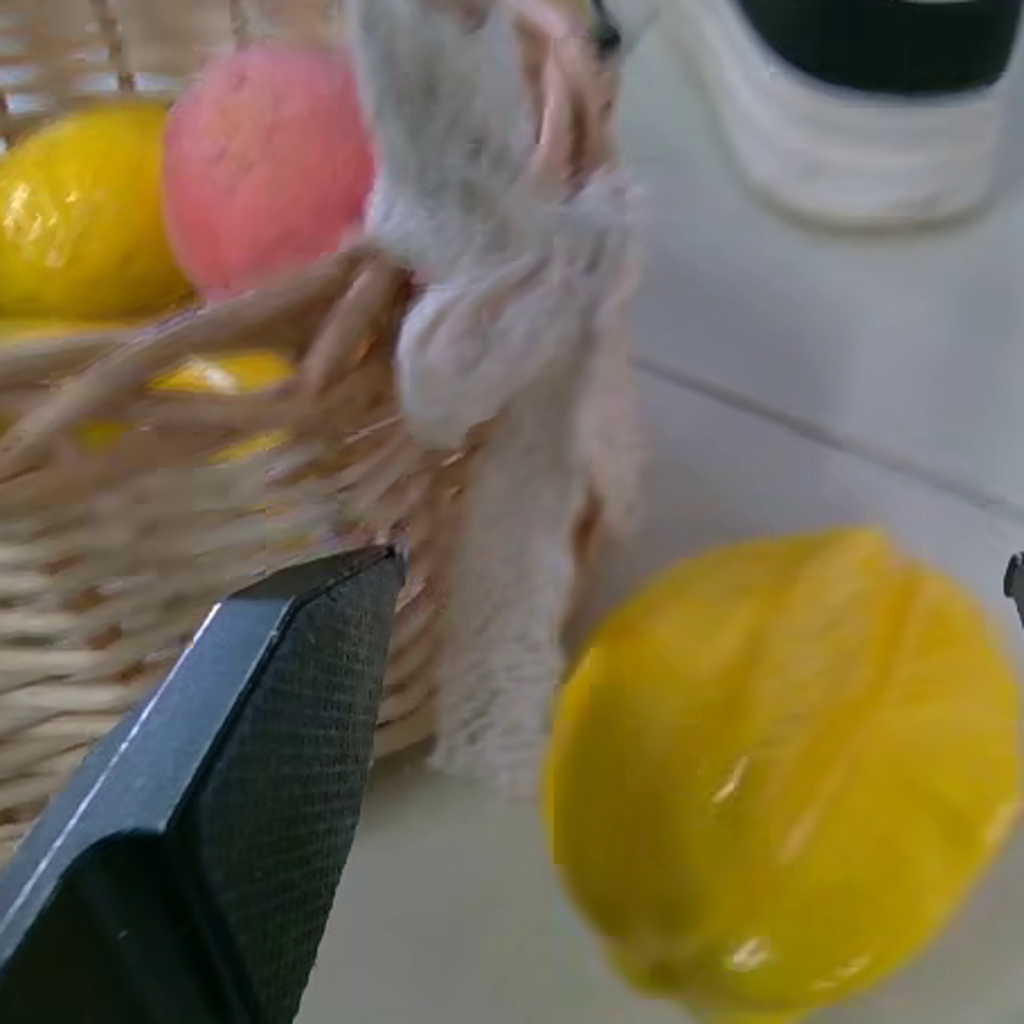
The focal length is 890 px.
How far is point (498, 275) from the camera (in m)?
0.117
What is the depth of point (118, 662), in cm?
12.8
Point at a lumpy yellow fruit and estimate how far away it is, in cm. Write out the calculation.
Position in the image: (795, 768)
Edge pixels: (660, 577), (909, 959)
Size in the image = sqrt((909 - 660)^2 + (959 - 577)^2) = 456 px
True size ≈ 7.7 cm
Depth = focal length * true size / size in the image = 890 * 7.7 / 456 = 15.0 cm
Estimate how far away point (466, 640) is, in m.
0.166
